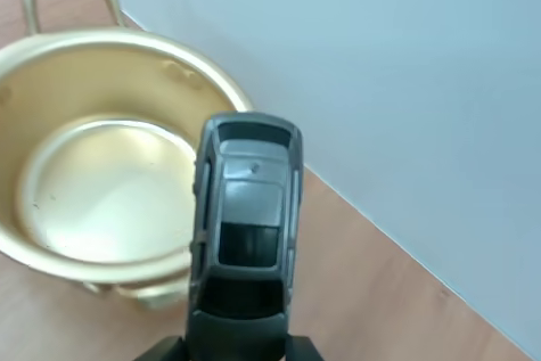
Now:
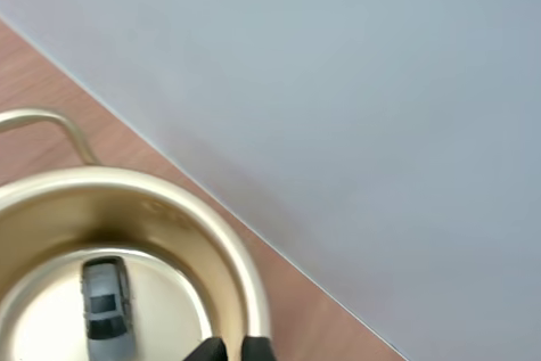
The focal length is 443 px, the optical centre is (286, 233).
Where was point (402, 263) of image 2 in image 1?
[378, 110]
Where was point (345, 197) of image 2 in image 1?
[330, 50]
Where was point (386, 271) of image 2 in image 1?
[365, 125]
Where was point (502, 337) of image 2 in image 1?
[462, 167]
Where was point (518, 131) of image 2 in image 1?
out of view
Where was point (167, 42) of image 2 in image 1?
out of view
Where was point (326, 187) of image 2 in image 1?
[314, 44]
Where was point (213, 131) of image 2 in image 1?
[222, 16]
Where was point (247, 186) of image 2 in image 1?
[250, 69]
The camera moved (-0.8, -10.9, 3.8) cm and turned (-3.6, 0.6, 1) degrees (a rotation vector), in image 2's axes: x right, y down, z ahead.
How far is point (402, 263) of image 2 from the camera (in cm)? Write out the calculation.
In image 1: (378, 110)
Lens distortion: small
Without the rotation = (378, 110) rotated by (3.6, -0.6, -1) degrees = (373, 78)
Shift in y = 78 - 263 = -185 px
Pixels from centre = 78 - 233 = -155 px
Depth = (focal length · move down - pixels from centre · move ahead) / shift = (443 · (-10.9) - (-155) · 3.8) / (-185) = (-4828.7 - (-589)) / (-185) = -4239.7 / (-185) = 22.9 cm
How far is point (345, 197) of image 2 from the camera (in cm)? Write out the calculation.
In image 1: (330, 50)
Lens distortion: small
Without the rotation = (330, 50) rotated by (3.6, -0.6, -1) degrees = (323, 16)
Shift in y = 16 - 197 = -181 px
Pixels from centre = 16 - 233 = -217 px
Depth = (focal length · move down - pixels from centre · move ahead) / shift = (443 · (-10.9) - (-217) · 3.8) / (-181) = (-4828.7 - (-824.6)) / (-181) = -4004.1 / (-181) = 22.1 cm
